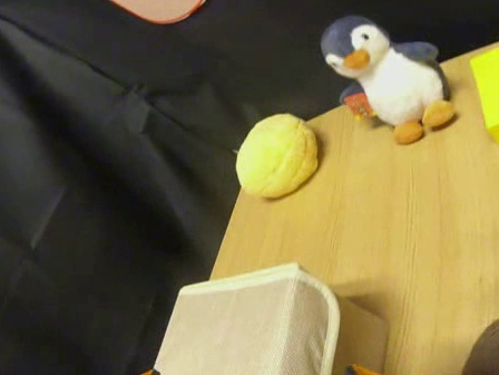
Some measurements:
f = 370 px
[INFO] dist the plush penguin near <397, 74> to the round yellow bun near <277, 160>: 261mm
[INFO] estimated width of the round yellow bun: 143mm
[INFO] farther one between the plush penguin and the round yellow bun: The round yellow bun
